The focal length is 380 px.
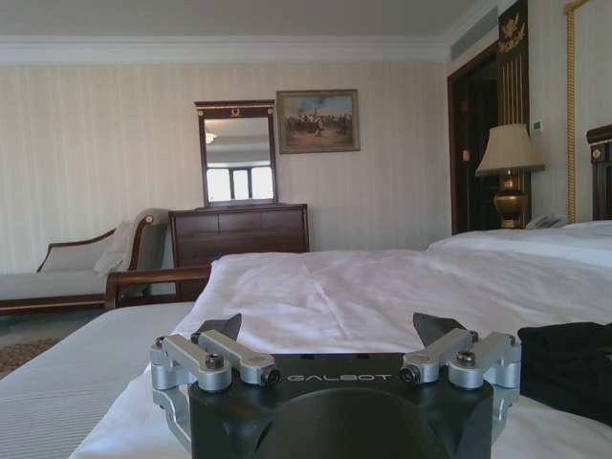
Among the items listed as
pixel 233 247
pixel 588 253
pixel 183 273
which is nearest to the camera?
pixel 588 253

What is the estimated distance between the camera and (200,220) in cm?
315.4

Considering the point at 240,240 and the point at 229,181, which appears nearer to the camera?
the point at 240,240

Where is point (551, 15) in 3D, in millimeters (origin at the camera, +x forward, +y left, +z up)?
(2462, -1592, 1437)

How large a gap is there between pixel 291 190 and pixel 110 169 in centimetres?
170.6

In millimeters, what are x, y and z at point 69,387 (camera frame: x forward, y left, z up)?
(844, 542, -347)

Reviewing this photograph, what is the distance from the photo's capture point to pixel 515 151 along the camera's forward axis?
2.469 metres

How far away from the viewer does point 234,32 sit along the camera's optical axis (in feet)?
11.266

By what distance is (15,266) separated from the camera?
3.440m

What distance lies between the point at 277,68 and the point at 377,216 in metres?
1.755

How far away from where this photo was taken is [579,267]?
103.6 centimetres

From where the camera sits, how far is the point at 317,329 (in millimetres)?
605

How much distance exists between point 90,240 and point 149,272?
214.8cm

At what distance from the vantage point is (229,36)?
138.17 inches

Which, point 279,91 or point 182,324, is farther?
point 279,91

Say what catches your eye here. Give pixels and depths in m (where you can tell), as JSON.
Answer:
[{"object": "white duvet", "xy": [382, 288], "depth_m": 0.892}, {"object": "shirt", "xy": [569, 367]}]

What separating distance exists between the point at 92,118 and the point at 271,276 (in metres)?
3.271

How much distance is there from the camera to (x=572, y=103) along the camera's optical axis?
2333 mm
